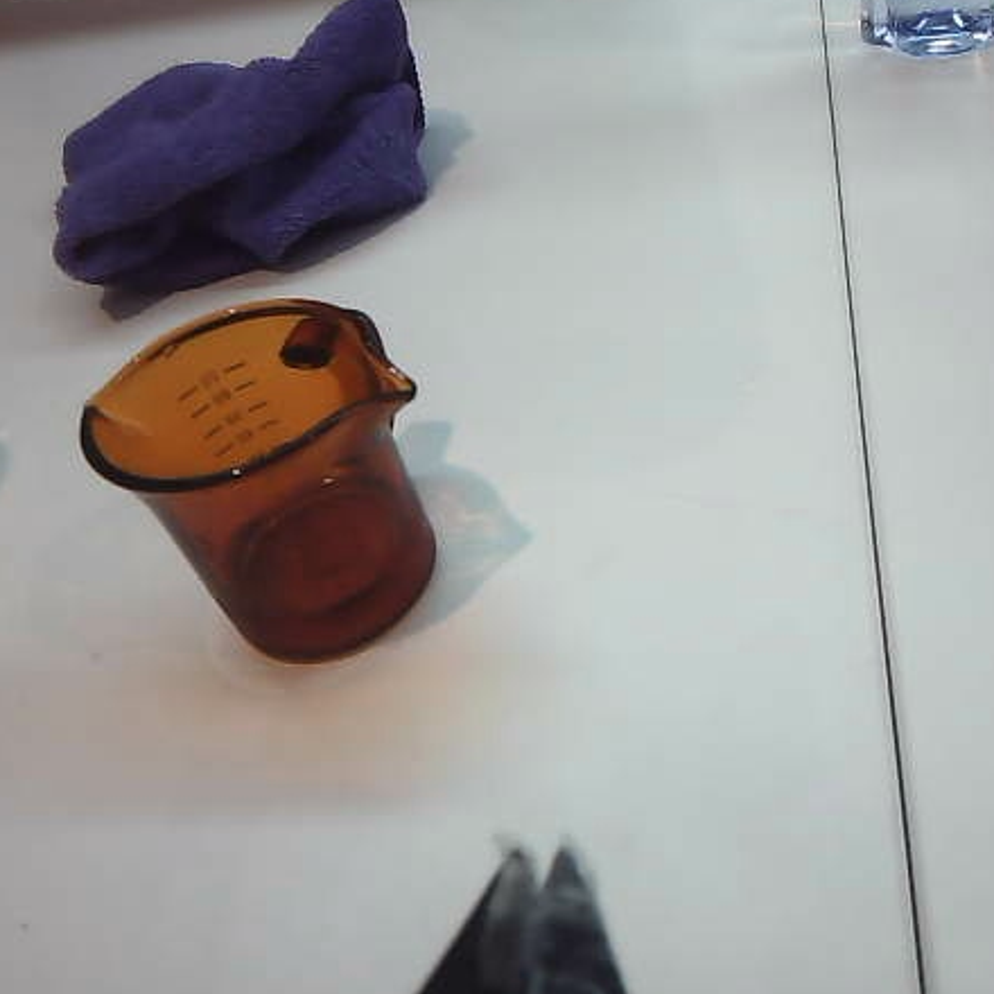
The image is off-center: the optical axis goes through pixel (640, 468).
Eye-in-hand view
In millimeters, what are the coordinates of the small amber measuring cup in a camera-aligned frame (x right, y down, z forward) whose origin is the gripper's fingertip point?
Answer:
[-81, -47, 141]
